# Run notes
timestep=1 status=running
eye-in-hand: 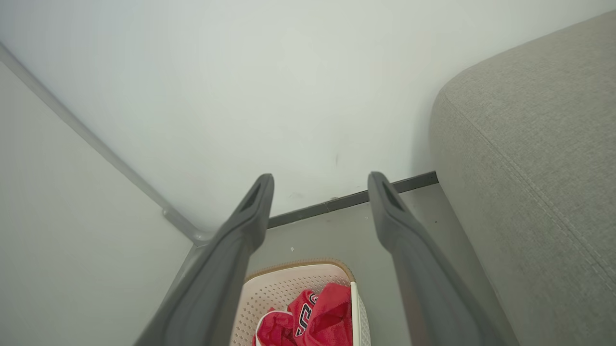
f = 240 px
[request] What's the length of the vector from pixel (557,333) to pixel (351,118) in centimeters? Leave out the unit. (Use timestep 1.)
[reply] 47
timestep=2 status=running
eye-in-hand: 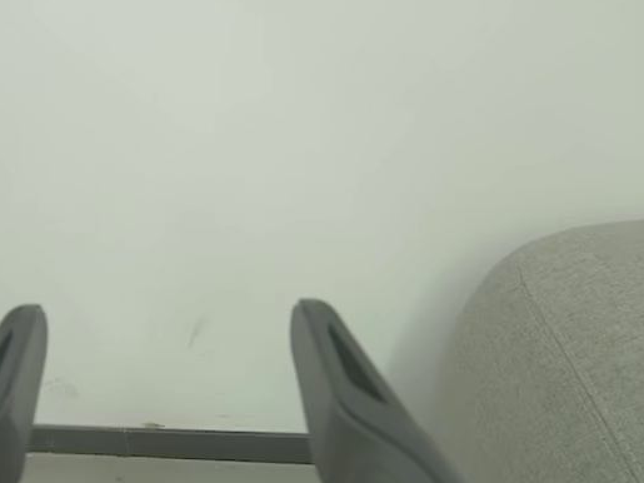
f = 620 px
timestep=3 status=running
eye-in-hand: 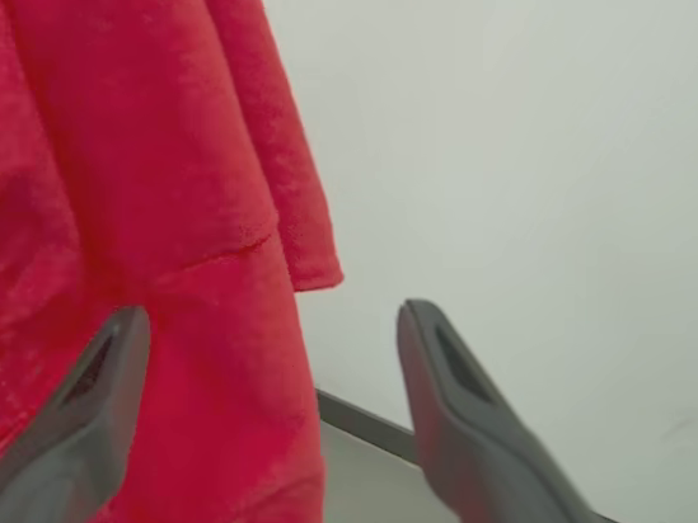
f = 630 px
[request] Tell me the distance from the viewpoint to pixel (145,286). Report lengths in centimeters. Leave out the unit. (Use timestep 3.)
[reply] 12
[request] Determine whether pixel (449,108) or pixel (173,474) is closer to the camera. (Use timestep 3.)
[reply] pixel (173,474)
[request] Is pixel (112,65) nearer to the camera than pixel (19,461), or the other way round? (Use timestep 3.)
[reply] pixel (19,461)
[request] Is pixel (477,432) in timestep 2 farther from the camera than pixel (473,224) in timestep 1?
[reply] yes
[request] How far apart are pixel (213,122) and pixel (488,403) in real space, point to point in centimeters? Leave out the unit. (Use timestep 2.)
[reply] 29
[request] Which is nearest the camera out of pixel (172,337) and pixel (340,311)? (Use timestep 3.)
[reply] pixel (172,337)
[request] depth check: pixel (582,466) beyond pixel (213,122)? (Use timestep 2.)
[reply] no
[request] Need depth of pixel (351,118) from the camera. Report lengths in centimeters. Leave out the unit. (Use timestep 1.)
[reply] 56
